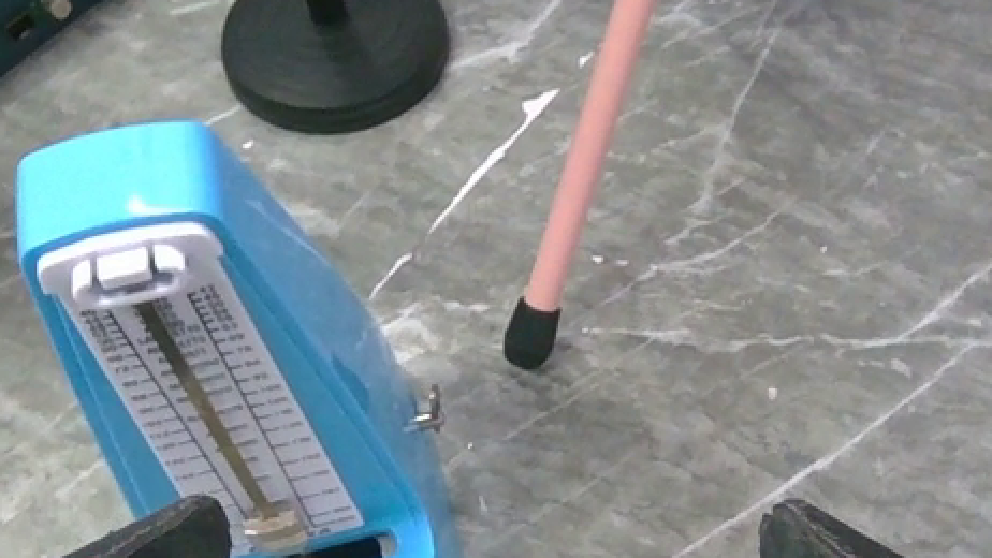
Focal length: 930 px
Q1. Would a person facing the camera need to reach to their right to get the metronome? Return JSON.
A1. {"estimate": "yes"}

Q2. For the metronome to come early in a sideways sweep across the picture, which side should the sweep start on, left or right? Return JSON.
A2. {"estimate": "left"}

